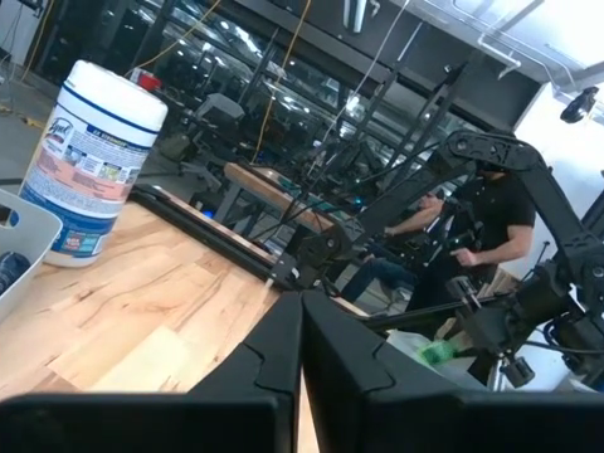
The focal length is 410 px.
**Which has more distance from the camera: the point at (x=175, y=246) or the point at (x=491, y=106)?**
the point at (x=491, y=106)

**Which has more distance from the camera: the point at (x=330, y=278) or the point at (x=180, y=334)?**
the point at (x=330, y=278)

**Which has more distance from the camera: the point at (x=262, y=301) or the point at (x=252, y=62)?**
the point at (x=252, y=62)

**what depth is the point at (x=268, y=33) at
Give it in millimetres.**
4079 mm

